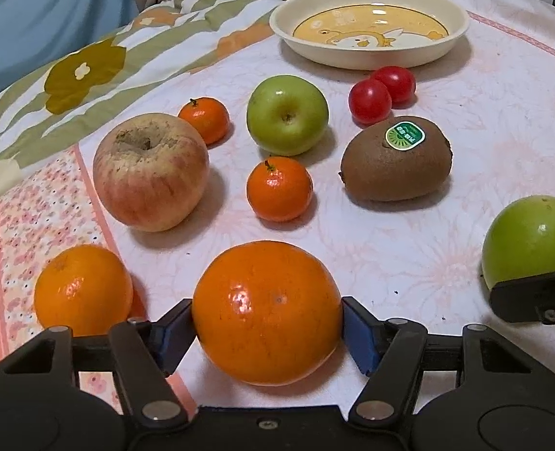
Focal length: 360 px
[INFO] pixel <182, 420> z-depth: 0.059 metres.
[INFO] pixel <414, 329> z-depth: 0.100 metres.
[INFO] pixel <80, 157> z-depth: 0.298 metres.
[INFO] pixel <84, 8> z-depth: 1.105 metres.
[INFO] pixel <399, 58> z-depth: 0.254 metres.
